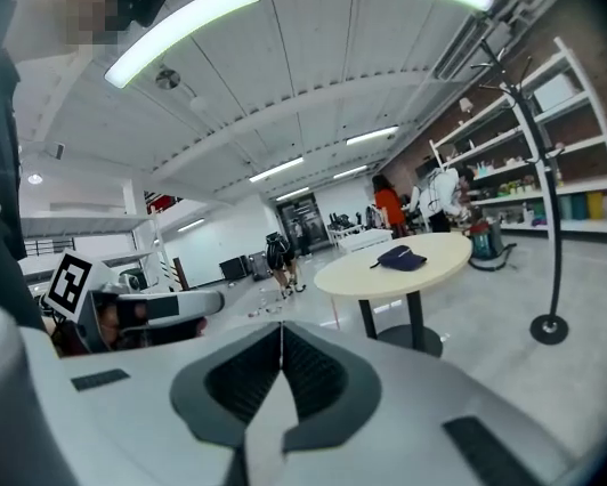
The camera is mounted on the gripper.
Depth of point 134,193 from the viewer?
Around 176 cm.
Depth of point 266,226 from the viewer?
Around 498 cm.
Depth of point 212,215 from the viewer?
Around 487 cm.
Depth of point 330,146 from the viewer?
Around 400 cm.
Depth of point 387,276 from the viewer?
Around 80 cm.
